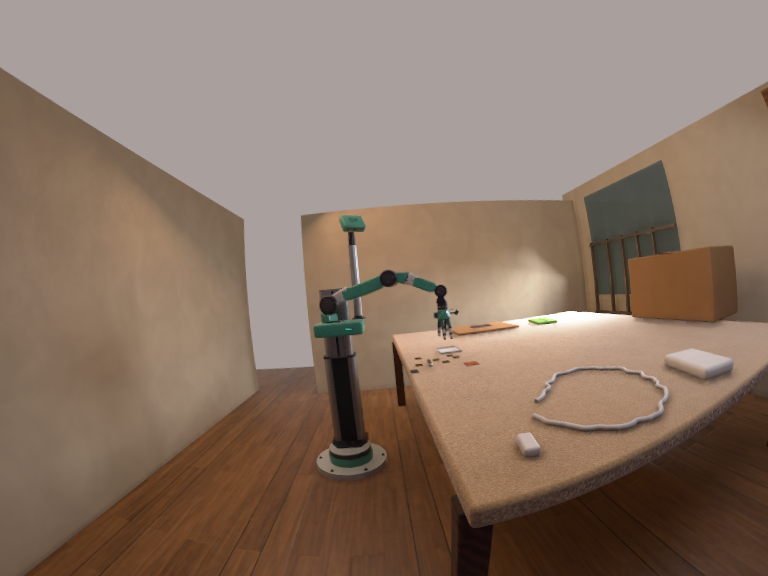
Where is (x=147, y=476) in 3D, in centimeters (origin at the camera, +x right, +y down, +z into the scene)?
(-163.8, 130.6, 146.0)

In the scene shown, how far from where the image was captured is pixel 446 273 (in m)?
3.731

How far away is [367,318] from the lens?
3689 mm

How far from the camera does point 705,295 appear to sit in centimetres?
125.2

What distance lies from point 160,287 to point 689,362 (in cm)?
318.2

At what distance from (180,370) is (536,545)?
2.729m

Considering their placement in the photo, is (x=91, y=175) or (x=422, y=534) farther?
(x=91, y=175)

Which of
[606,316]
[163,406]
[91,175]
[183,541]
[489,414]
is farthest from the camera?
[606,316]

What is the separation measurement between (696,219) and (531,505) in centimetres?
305.0

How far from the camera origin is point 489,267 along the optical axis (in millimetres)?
3749

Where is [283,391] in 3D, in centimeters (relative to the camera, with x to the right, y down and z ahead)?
(-130.9, 134.8, 380.4)

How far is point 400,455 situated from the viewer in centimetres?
196.8

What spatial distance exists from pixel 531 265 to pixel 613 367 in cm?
300.0

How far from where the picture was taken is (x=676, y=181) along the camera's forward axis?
194.0 centimetres

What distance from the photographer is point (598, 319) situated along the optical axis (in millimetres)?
2301

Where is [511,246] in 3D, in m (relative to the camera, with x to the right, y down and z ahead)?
(1.627, -0.530, 3.766)

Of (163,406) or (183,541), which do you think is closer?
(183,541)

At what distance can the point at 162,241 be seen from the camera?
212.2cm

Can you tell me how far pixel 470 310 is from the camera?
3727 millimetres

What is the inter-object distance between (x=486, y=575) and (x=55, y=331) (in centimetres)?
208.4

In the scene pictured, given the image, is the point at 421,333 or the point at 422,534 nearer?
the point at 422,534

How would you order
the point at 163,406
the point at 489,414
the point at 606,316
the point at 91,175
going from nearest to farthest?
the point at 489,414 → the point at 91,175 → the point at 163,406 → the point at 606,316

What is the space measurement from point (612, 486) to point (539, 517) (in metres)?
0.463
